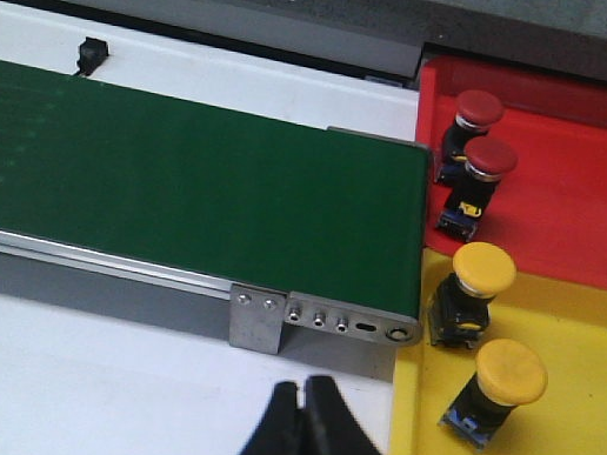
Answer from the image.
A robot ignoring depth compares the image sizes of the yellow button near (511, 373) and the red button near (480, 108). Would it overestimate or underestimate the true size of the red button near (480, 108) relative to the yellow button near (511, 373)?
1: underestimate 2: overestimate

1

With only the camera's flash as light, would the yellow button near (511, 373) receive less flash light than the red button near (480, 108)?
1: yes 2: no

2

